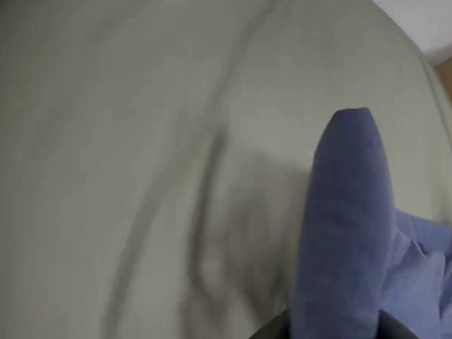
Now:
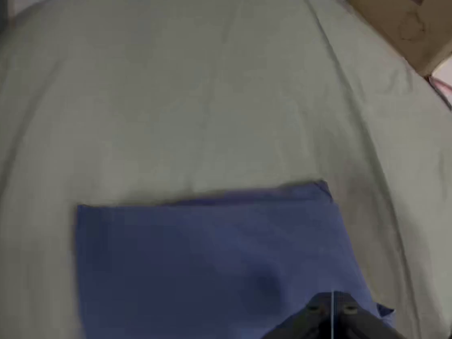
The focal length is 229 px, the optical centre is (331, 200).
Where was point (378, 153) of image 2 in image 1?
out of view
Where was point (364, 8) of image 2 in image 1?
[450, 85]
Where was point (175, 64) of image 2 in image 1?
[392, 99]
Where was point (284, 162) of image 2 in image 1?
[447, 210]
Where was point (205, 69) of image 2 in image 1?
[408, 117]
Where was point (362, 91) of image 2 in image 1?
out of view
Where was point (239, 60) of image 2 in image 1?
[418, 119]
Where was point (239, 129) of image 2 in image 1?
[432, 178]
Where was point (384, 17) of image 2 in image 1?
out of view
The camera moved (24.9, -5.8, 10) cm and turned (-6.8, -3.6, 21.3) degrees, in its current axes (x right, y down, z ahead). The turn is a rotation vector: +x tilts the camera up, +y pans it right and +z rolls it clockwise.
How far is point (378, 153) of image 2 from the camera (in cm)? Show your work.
Same point in image 1: out of view, so can't triangulate
Depth ≈ 31.8 cm
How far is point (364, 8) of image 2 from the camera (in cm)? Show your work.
Same point in image 1: (450, 85)
Lens distortion: too large to triangulate
Depth ≈ 76.0 cm
